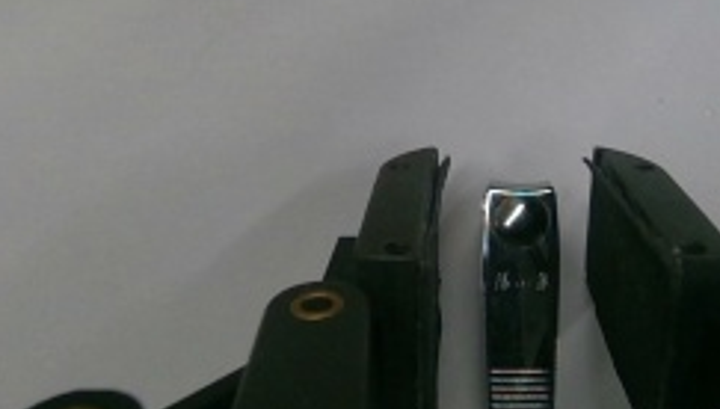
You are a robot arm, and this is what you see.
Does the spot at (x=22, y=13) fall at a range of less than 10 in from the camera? yep
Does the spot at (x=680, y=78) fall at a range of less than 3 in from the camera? nope
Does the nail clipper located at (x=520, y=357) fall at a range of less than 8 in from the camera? yep
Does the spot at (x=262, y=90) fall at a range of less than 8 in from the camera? yep
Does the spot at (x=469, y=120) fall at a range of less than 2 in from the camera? nope
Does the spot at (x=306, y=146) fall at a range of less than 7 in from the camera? yep
